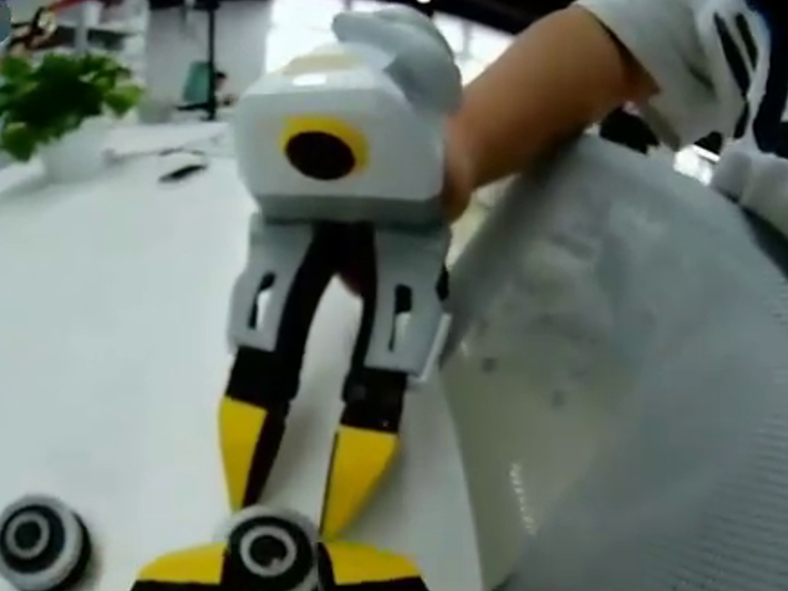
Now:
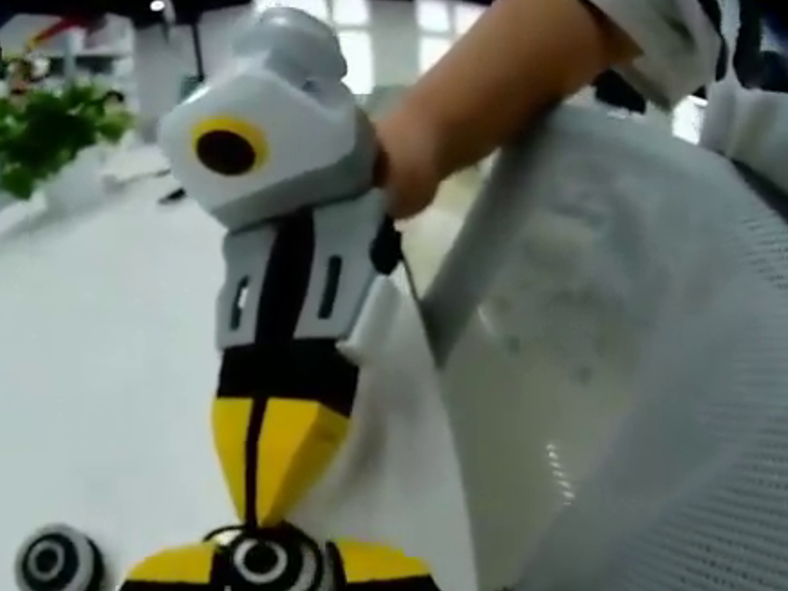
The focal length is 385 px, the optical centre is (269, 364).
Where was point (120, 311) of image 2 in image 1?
[115, 283]
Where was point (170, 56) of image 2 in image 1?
[183, 40]
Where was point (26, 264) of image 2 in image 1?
[18, 227]
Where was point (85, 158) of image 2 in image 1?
[89, 128]
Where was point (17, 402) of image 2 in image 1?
[1, 365]
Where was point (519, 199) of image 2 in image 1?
[531, 221]
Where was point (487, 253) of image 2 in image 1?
[492, 268]
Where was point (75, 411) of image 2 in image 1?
[63, 379]
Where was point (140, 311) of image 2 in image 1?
[137, 285]
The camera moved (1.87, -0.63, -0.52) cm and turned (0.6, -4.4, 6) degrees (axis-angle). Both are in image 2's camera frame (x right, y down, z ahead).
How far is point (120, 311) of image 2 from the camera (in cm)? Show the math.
In image 1: (115, 283)
Lens distortion: too large to triangulate
Estimated depth: about 32.5 cm
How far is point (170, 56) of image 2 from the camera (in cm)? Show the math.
In image 1: (183, 40)
Lens distortion: too large to triangulate
Estimated depth: about 357.9 cm
